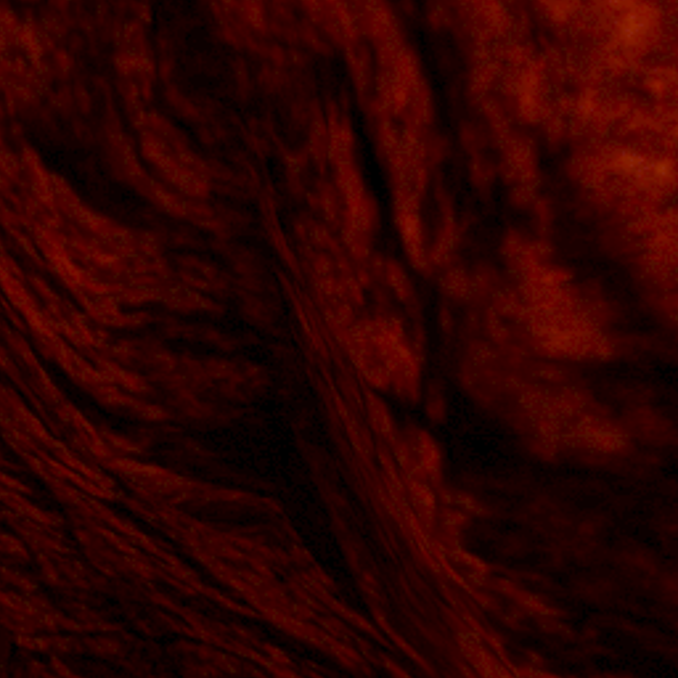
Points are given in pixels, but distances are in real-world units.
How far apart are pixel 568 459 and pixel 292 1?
88 centimetres

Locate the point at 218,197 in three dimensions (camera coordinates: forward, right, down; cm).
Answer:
(194, -29, -33)

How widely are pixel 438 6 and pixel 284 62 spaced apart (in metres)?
0.40

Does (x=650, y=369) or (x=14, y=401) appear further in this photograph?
(x=14, y=401)

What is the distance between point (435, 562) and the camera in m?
1.64

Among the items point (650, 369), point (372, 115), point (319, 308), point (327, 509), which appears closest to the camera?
point (650, 369)

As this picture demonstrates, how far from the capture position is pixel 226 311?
2186mm

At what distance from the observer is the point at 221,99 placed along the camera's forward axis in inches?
69.3

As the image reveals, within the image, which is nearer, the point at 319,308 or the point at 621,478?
the point at 621,478

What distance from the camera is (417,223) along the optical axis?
4.54 ft

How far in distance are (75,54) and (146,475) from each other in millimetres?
1302

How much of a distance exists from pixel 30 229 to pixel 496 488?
1.43 metres

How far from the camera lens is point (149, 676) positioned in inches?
162

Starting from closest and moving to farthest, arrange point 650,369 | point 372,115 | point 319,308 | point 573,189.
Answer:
point 573,189
point 650,369
point 372,115
point 319,308

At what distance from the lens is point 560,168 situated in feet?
3.84

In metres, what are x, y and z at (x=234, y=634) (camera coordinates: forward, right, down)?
(3.61, -0.47, 1.27)

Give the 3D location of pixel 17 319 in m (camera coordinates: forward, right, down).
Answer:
(2.45, -0.98, -0.06)

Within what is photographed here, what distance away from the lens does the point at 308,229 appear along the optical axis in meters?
1.60

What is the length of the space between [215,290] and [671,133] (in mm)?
1268

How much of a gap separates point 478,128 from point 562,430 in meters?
0.46

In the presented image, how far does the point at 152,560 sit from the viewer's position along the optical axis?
3.42 m

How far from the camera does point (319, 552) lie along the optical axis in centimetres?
271

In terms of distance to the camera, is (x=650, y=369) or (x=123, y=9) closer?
(x=650, y=369)
